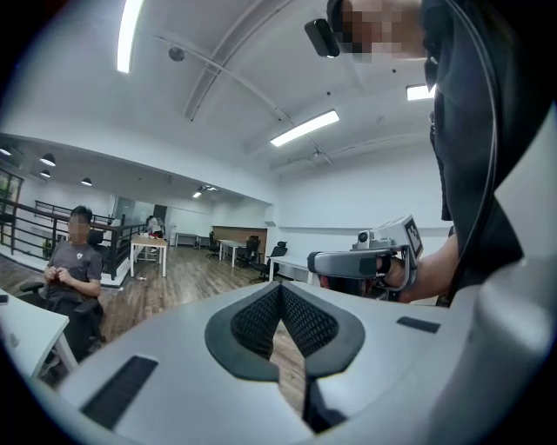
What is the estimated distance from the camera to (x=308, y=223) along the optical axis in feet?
10.10

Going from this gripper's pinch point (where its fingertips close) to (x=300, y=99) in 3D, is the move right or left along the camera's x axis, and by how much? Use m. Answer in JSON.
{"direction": "right", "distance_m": 0.342}

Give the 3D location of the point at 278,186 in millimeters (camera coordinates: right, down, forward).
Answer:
(-33, -967, 3835)

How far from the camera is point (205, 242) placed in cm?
604.6

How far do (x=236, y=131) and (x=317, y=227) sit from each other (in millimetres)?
2843

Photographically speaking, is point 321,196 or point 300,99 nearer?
point 300,99

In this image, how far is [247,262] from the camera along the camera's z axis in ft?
14.39

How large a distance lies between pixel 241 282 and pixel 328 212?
2.57 meters

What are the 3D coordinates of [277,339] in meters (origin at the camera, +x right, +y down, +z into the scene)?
(-0.023, 1.381, 1.181)

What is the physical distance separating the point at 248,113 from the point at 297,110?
2.996ft

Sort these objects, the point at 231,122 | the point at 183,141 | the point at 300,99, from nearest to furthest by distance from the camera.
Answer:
the point at 300,99, the point at 183,141, the point at 231,122

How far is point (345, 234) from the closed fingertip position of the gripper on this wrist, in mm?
2825

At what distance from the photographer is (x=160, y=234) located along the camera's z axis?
3.80 m

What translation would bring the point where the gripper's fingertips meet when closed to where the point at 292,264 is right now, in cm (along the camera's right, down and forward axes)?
(23.0, 75.1, 209.6)

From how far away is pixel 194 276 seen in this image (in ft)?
8.63

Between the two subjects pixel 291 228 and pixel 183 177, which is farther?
pixel 291 228

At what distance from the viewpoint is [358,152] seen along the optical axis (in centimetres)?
236.6

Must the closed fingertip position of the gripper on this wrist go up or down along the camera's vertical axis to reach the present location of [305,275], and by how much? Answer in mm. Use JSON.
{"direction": "down", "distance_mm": 1360}

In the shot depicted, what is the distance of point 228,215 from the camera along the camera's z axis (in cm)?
570.4

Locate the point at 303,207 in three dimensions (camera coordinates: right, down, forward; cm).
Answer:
(60.3, -28.8, 323.5)

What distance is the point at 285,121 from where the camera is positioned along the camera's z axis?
7.172 ft

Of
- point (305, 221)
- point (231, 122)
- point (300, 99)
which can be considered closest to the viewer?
point (300, 99)

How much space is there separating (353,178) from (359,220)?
0.90m

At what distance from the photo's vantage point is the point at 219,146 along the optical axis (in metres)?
2.56

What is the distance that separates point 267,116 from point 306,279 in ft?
12.03

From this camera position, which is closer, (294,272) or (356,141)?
(356,141)

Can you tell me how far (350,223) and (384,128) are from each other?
1979 millimetres
